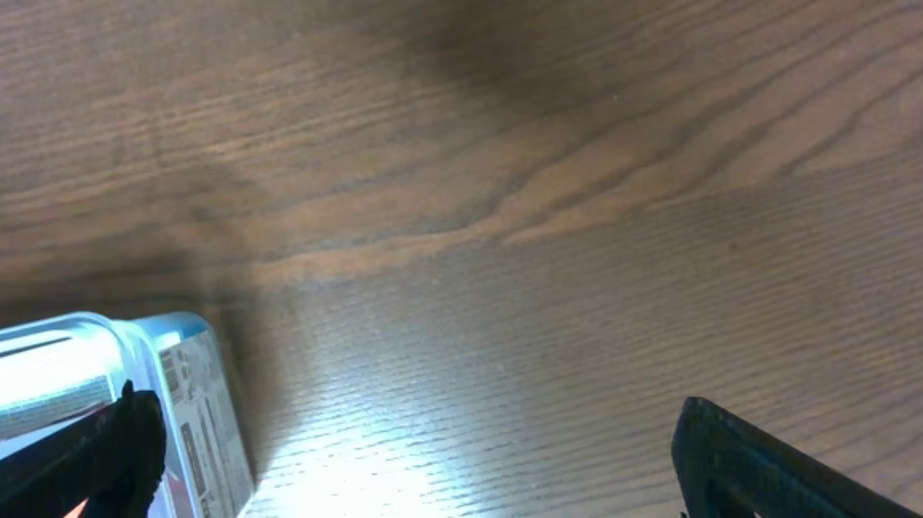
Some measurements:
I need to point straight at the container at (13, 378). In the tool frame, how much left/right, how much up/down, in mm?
Move the gripper 173mm to the left and 70mm down.
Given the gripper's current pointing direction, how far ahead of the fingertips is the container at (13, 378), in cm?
That'd be 10.2cm.
